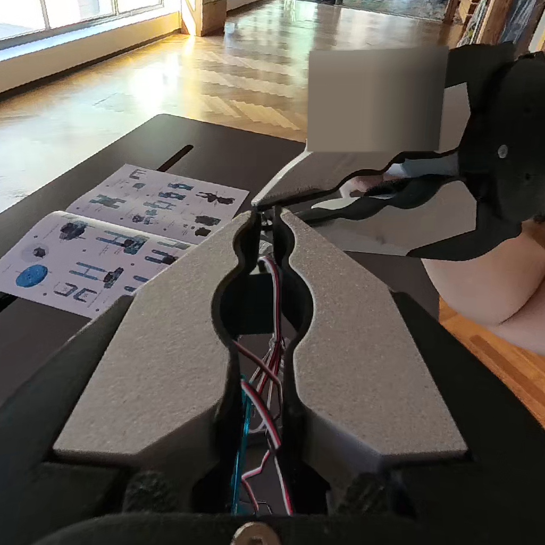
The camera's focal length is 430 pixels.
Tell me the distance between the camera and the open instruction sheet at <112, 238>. ~70.5 cm.
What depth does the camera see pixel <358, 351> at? ~8.2 cm.
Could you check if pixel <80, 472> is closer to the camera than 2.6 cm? No.
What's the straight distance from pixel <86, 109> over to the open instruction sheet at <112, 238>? ~366.7 cm.
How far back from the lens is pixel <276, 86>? ~477.3 cm.
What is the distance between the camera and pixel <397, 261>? ~74.5 cm.
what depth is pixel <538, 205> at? ~20.5 cm.
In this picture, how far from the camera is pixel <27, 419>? ~7.0 cm.
